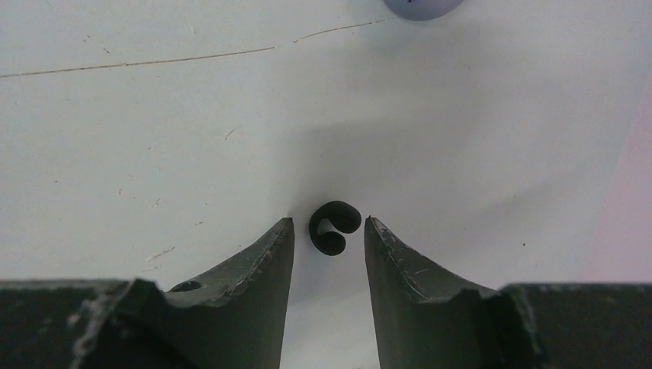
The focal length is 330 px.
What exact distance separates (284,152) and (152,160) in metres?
0.050

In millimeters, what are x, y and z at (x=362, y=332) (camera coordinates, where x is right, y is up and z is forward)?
(22, -94, 211)

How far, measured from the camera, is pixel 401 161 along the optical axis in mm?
179

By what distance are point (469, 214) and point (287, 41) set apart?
177mm

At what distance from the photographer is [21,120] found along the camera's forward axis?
9.1 cm

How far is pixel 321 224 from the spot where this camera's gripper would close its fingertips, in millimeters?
11

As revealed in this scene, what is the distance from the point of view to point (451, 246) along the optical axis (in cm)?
23.6

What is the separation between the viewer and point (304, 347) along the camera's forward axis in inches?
7.33

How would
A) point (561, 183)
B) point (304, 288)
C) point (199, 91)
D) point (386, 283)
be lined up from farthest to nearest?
point (561, 183), point (304, 288), point (199, 91), point (386, 283)

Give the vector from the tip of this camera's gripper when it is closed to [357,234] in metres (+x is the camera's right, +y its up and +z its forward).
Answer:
(0.016, -0.009, 0.029)

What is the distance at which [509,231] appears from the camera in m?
0.279

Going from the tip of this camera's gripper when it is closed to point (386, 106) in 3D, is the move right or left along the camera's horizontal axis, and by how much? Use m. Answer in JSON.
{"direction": "right", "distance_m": 0.028}

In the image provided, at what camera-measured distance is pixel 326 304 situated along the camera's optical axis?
184 millimetres

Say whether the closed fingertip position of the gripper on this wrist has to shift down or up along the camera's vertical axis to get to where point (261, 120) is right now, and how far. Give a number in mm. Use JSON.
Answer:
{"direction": "up", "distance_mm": 43}

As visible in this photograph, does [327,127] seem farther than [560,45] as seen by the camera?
No

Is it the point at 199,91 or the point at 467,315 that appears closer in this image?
the point at 467,315

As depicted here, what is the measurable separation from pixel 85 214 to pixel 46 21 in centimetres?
5.6

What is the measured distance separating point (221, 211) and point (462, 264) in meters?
0.196

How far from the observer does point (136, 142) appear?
0.108 m

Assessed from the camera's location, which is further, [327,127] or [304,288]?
[304,288]

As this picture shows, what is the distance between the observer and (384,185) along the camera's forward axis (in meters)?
0.177

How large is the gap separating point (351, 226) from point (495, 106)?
128mm

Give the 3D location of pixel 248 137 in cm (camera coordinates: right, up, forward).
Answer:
(-3.1, 1.9, 12.8)

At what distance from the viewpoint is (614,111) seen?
0.322 m

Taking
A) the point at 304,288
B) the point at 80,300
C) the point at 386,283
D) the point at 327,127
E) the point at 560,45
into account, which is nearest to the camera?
the point at 80,300

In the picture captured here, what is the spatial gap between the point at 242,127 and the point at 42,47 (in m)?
0.060

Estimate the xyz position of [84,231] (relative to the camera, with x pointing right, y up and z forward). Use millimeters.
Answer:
(-80, -15, 108)
